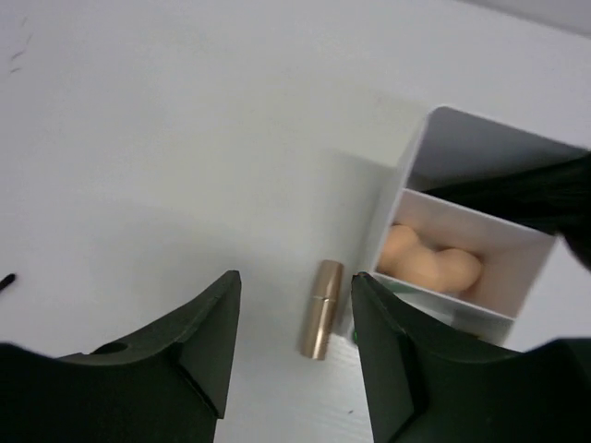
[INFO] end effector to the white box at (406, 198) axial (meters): 0.077
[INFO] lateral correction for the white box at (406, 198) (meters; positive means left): -0.068
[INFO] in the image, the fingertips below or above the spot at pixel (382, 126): below
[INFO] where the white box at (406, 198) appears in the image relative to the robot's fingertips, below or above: above
